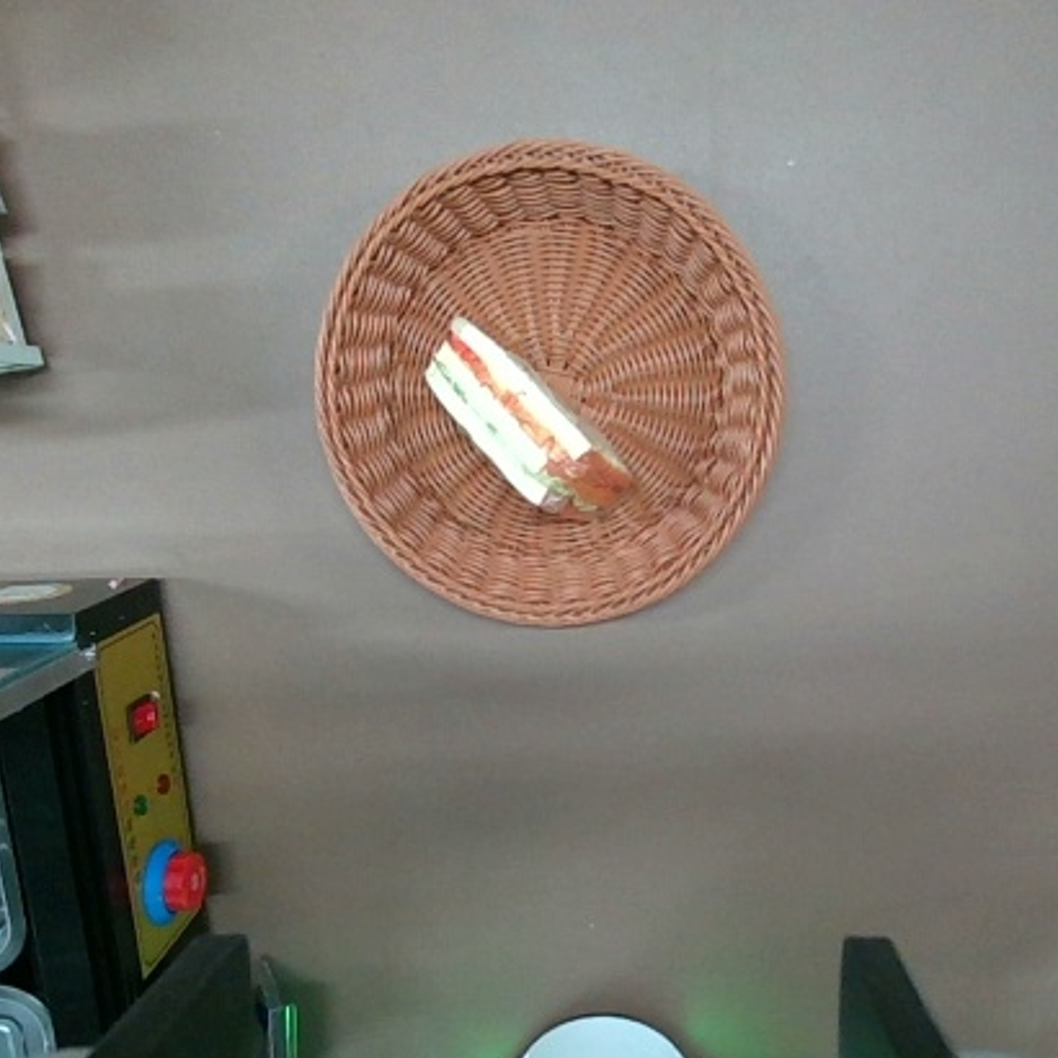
> If a slot were cut just big enough for the sandwich to pass through lying flat, could the basket at column 414, row 287 also pass through it?
no
> If one were laid flat on top of the other, which could completely hide the other from above, the basket at column 414, row 287 or the sandwich?
the basket
